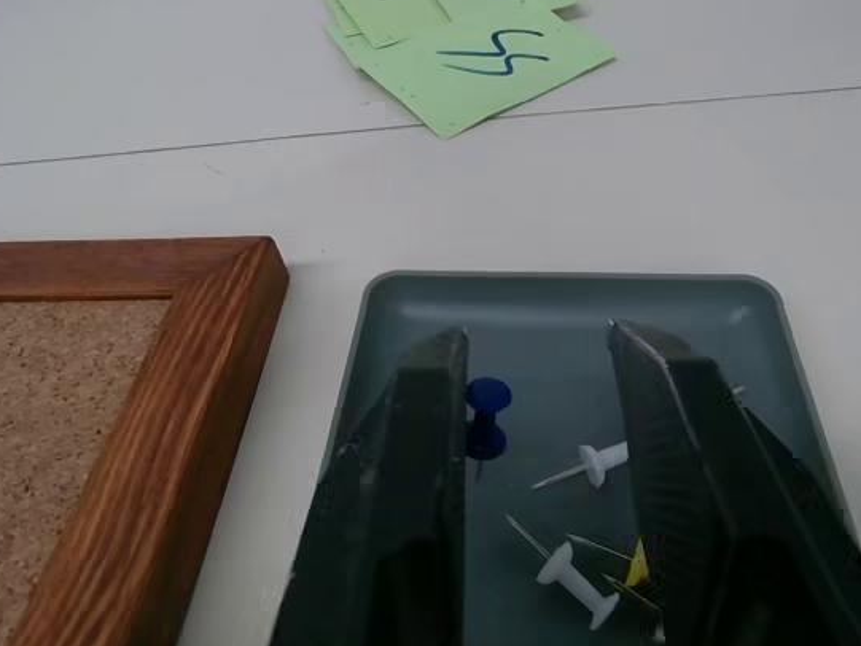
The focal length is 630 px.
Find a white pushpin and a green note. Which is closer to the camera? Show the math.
White pushpin: at (559, 567), depth: about 11.5 cm
Green note: at (457, 73), depth: about 24.1 cm
Compare the depths: 11.5 < 24.1
Closer: white pushpin
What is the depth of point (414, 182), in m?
0.204
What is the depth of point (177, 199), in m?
0.202
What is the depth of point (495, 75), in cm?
24.0
